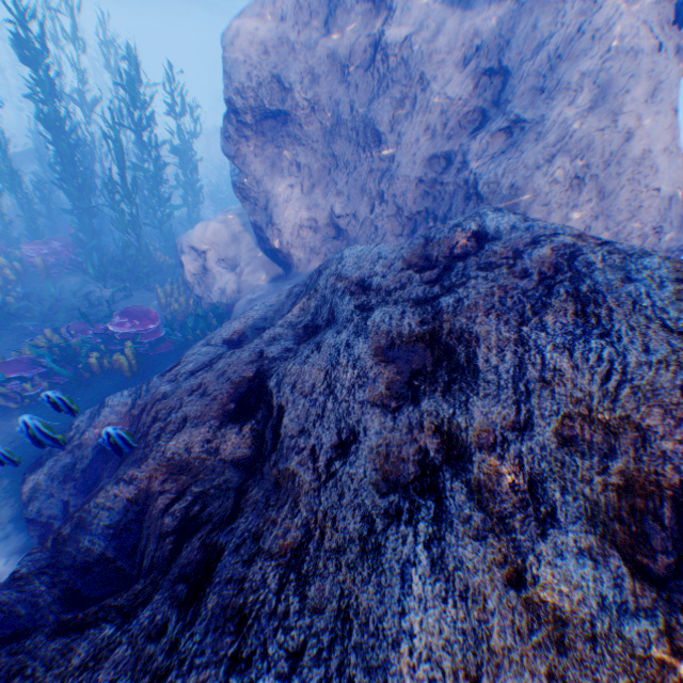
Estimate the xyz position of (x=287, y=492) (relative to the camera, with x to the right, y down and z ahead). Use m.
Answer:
(-0.39, 1.08, 2.45)

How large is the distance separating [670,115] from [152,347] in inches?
417

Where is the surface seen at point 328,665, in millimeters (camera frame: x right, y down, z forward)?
(-60, 1459, 1538)

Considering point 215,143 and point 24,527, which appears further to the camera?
point 215,143

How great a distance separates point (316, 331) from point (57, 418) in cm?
561

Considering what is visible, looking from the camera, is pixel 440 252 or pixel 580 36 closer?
pixel 440 252

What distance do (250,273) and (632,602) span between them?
8485 mm

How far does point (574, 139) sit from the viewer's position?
5320mm

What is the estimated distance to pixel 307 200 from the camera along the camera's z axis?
26.7ft

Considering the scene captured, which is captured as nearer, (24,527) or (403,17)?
(24,527)

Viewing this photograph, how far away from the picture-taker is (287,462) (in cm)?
262

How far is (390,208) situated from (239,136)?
3.92 metres

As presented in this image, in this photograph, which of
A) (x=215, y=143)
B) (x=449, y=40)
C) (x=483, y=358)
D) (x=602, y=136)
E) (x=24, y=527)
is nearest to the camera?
(x=483, y=358)

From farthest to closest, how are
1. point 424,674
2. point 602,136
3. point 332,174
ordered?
point 332,174, point 602,136, point 424,674

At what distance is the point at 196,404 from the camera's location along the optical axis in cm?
391

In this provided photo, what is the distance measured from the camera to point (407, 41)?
6551 millimetres

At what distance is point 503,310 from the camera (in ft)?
9.04

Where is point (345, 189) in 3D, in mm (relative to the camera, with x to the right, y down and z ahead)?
(86, -3514, 7891)

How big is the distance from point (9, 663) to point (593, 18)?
9552 mm

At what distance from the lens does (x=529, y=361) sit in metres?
2.34

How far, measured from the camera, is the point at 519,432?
214cm

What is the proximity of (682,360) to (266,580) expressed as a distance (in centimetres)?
281

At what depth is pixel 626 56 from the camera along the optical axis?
5180mm
